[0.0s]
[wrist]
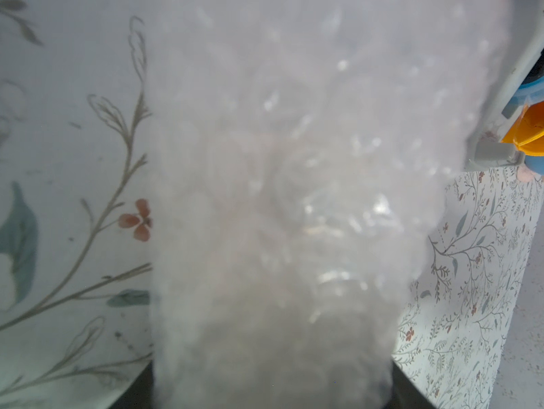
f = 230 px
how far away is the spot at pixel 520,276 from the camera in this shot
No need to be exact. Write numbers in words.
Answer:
forty-four centimetres
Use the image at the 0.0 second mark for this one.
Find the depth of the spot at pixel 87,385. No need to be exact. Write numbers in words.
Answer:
eight centimetres
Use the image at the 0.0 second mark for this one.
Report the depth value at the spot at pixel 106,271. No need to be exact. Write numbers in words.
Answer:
eight centimetres
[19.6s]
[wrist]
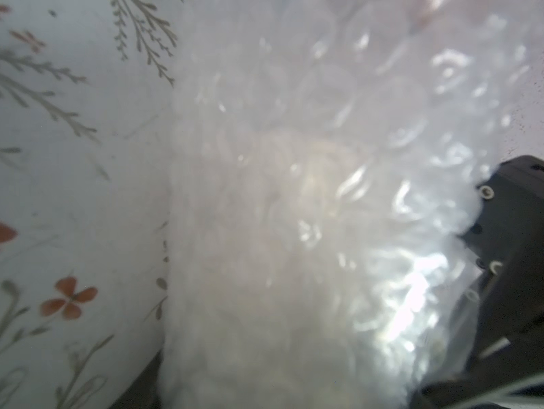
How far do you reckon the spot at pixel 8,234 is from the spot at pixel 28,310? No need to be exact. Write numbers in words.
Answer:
two centimetres
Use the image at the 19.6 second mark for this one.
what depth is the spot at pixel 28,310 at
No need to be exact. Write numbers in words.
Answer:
seven centimetres
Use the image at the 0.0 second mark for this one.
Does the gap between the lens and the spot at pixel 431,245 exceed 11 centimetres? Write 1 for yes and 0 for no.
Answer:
1
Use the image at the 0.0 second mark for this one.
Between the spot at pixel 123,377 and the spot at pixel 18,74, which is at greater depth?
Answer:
the spot at pixel 123,377
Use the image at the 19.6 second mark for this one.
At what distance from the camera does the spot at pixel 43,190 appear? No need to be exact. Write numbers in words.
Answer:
seven centimetres
